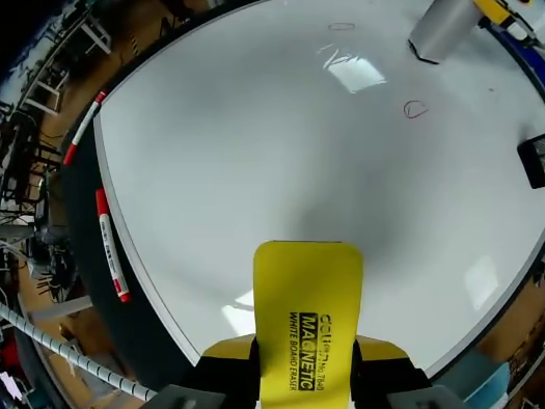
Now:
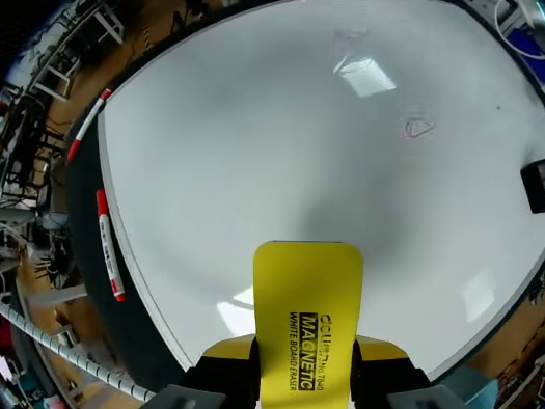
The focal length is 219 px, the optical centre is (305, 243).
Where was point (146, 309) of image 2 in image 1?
[153, 312]
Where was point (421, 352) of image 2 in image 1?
[427, 344]
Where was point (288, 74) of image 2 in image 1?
[279, 73]
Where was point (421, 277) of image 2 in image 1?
[423, 264]
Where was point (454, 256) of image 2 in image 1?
[454, 242]
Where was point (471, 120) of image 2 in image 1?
[463, 107]
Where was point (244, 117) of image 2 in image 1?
[239, 117]
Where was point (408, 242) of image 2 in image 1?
[407, 229]
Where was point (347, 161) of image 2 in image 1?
[342, 153]
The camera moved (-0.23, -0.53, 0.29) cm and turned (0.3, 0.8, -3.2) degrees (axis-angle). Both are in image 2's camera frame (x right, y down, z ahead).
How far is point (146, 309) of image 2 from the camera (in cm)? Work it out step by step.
Match in image 1: (153, 312)
Lens distortion: too large to triangulate
Depth by eye ≈ 19.0 cm
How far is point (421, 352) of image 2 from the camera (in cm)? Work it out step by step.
Match in image 1: (427, 344)
Lens distortion: too large to triangulate
Depth by eye ≈ 19.6 cm
